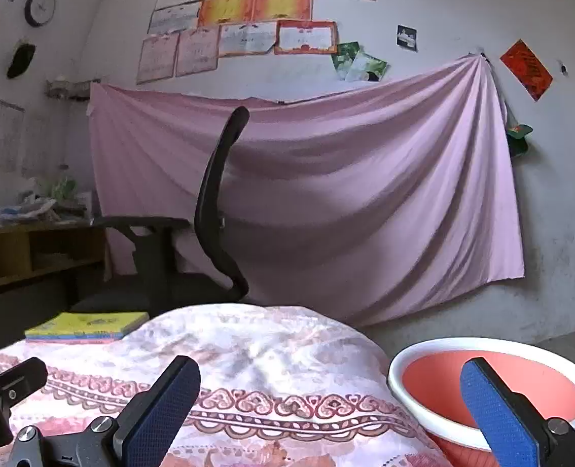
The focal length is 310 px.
**i need the depth for pixel x=368, y=393
(in inches)**
9.2

**Find the distance between pixel x=232, y=384 and the camera. (in inches)**
10.1

**I want to know how far pixel x=351, y=165 is from the camera. (in inches)**
47.7

**Estimate how far from the lens pixel x=290, y=31 is. (in inches)**
48.9

